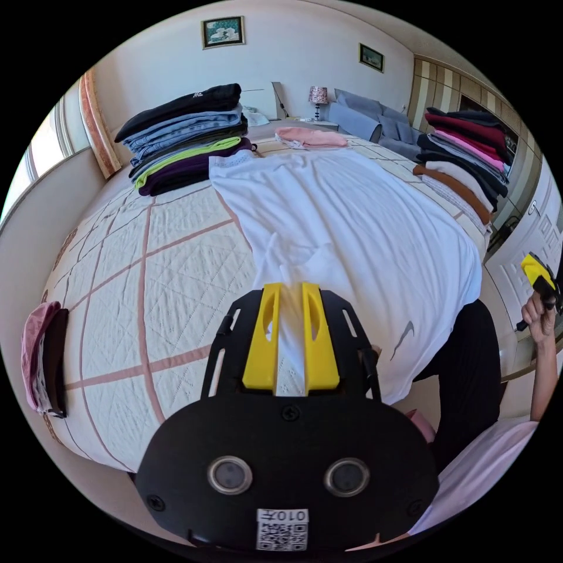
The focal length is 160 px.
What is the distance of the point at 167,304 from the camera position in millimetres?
179

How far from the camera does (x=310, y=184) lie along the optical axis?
0.31 meters

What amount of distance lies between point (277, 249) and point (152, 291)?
0.19 metres

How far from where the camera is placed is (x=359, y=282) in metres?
0.19

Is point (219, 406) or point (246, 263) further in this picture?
point (246, 263)

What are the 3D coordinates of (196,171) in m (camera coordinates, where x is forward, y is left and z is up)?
(0.359, 0.250, 0.325)

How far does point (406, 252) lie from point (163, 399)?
1.259 feet

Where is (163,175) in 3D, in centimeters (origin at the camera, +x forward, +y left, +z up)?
(33.0, 34.5, 31.8)

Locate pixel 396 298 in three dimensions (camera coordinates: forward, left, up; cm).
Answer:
(17.9, -14.1, -1.5)

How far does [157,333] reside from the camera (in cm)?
15.8

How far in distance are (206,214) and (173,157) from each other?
0.28 m

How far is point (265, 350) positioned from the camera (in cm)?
7.5

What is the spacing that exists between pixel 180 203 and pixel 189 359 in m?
0.35

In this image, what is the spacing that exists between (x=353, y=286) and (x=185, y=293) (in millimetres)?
208

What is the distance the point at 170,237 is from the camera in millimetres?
246

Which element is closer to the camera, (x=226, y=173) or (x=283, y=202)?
(x=283, y=202)

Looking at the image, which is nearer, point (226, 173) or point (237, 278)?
point (237, 278)

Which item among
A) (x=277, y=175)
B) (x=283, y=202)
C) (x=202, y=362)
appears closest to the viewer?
(x=202, y=362)

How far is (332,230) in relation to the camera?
0.23m

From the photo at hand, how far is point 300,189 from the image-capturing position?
0.30 meters

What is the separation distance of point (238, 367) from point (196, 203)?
36.5 cm

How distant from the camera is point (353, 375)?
0.203 ft

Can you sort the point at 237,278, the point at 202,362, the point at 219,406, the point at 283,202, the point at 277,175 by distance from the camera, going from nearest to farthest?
1. the point at 219,406
2. the point at 202,362
3. the point at 237,278
4. the point at 283,202
5. the point at 277,175
